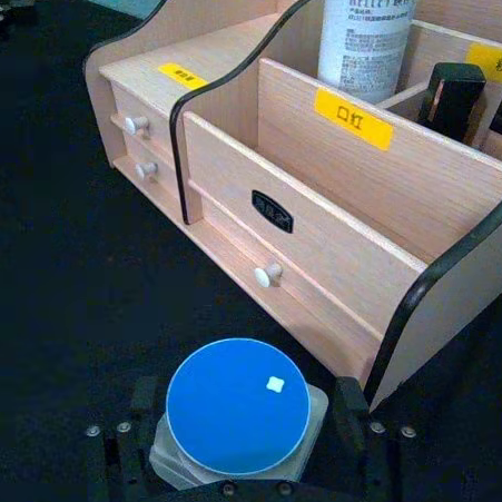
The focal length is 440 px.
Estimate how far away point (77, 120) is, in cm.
42.9
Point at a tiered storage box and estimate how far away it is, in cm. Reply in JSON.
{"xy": [318, 240], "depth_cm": 19.7}
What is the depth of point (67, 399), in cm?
22.7
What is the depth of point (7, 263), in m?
0.296
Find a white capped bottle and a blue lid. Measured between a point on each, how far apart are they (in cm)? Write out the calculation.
White capped bottle: at (368, 35), depth ~ 21.1 cm
Blue lid: at (239, 405), depth ~ 15.9 cm
Offset across the image ~ 17.3 cm
Depth offset = 21.1 - 15.9 = 5.2 cm
Straight-line distance = sqrt(offset across the image**2 + depth offset**2) = sqrt(17.3**2 + 5.2**2) = 18.1 cm
